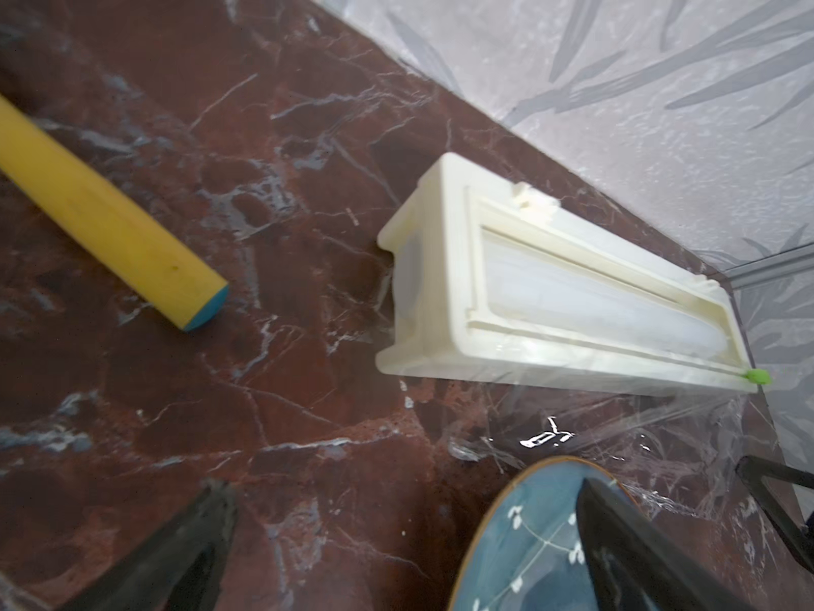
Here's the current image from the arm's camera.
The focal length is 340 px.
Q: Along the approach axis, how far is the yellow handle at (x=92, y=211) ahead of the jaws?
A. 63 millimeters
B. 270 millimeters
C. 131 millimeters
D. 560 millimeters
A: A. 63 millimeters
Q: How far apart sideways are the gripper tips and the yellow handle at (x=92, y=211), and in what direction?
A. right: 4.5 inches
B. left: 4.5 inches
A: B. left: 4.5 inches
